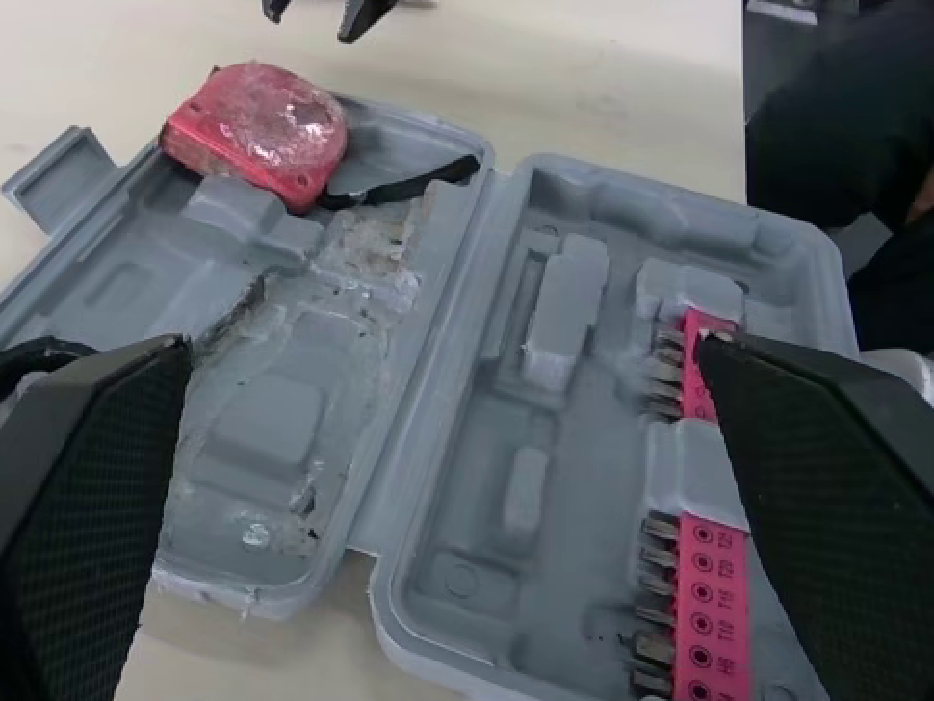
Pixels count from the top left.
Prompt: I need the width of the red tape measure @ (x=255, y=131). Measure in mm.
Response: Approximately 60 mm.

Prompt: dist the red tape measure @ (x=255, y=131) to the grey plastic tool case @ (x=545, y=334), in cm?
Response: Just about 13.0 cm.

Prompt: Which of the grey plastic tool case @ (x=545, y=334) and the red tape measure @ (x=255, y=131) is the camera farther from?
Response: The red tape measure, by depth.

